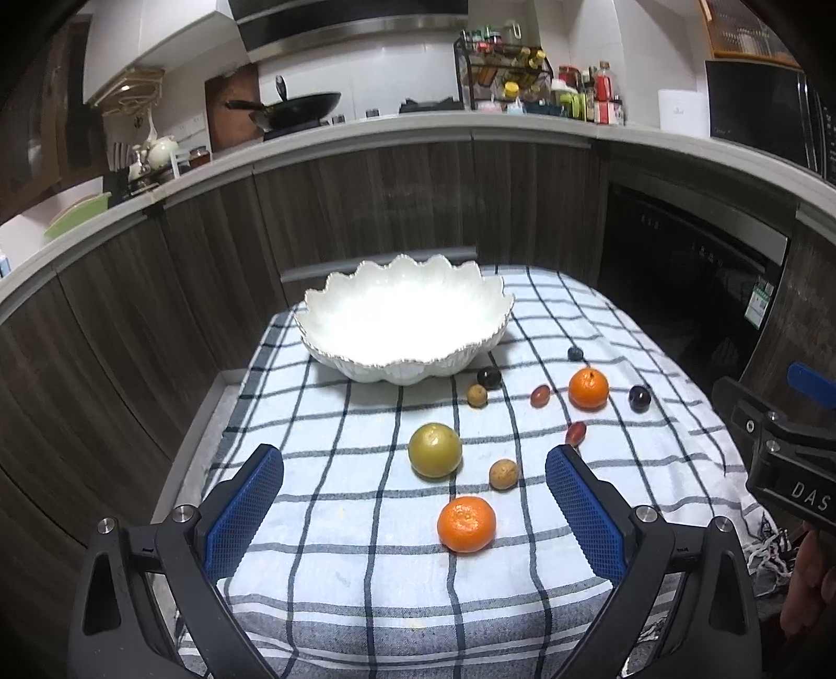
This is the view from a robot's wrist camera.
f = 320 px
Is the width of the yellow-green fruit at 435,451 shorter than 7cm?
Answer: Yes.
In the wrist camera's frame, what's the left/right, up/down and forward/back translation from the yellow-green fruit at 435,451 to the checked cloth at 366,575? Report lengths in cm. Roughly is fine.
Answer: Left 5cm / down 9cm / back 5cm.
